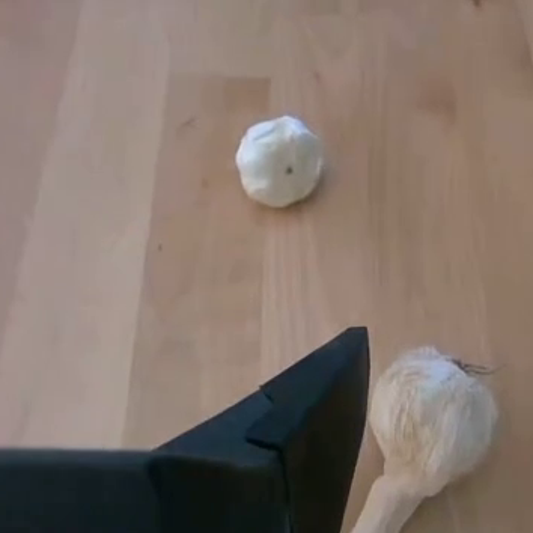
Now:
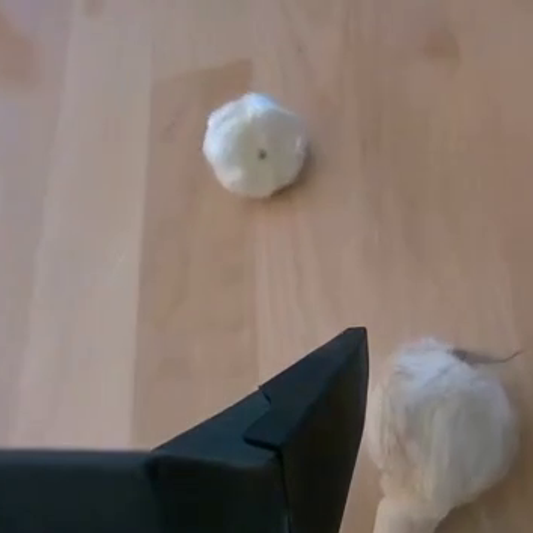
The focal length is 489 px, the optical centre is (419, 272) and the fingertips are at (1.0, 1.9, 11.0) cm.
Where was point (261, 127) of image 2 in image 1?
[294, 147]
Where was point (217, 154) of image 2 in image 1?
[250, 164]
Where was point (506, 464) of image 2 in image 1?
[488, 453]
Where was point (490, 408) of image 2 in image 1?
[485, 407]
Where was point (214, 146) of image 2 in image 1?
[249, 157]
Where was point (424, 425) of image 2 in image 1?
[437, 415]
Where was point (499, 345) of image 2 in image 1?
[477, 360]
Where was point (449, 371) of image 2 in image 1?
[455, 374]
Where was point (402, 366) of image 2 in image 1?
[417, 367]
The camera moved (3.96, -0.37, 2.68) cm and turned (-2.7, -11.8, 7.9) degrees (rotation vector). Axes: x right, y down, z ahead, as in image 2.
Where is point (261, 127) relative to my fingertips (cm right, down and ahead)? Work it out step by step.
Same point in image 1: (294, 147)
Lens distortion: small
Corrected for the turn = (294, 147) rotated by (2.7, 11.8, -7.9) degrees = (379, 138)
Disparity in x = 379 - 261 = 118 px
Pixels from centre = 379 - 419 = -40 px
Depth = (focal length · move right - pixels from centre · move ahead) / disparity = (489 · 3.96 - (-40) · 2.68) / 118 = (1936.44 - (-107.2)) / 118 = 2043.64 / 118 = 17.3 cm
Right of the camera = (x - centre x) · depth / focal length = (261 - 419) · 17.3 / 489 = -5.6 cm
Down from the camera = (y - centre y) · depth / focal length = (127 - 272) · 17.3 / 489 = -5.1 cm
Offset = (right, down, depth) - fingertips = (-5.6, -5.1, 17.3) - (1.0, 1.9, 11.0) = (-6.6, -7.0, 6.3) cm
Would the fingertips close on that exact spot? no
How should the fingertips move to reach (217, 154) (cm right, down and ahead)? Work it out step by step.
Same point in image 1: (250, 164)
Lens distortion: small
Corrected for the turn = (250, 164) rotated by (2.7, 11.8, -7.9) degrees = (341, 162)
Disparity in x = 341 - 217 = 124 px
Pixels from centre = 341 - 419 = -78 px
Depth = (focal length · move right - pixels from centre · move ahead) / disparity = (489 · 3.96 - (-78) · 2.68) / 124 = (1936.44 - (-209.04)) / 124 = 2145.48 / 124 = 17.3 cm
Right of the camera = (x - centre x) · depth / focal length = (217 - 419) · 17.3 / 489 = -7.1 cm
Down from the camera = (y - centre y) · depth / focal length = (154 - 272) · 17.3 / 489 = -4.2 cm
Offset = (right, down, depth) - fingertips = (-7.1, -4.2, 17.3) - (1.0, 1.9, 11.0) = (-8.1, -6.1, 6.3) cm
Would the fingertips close on that exact spot? no
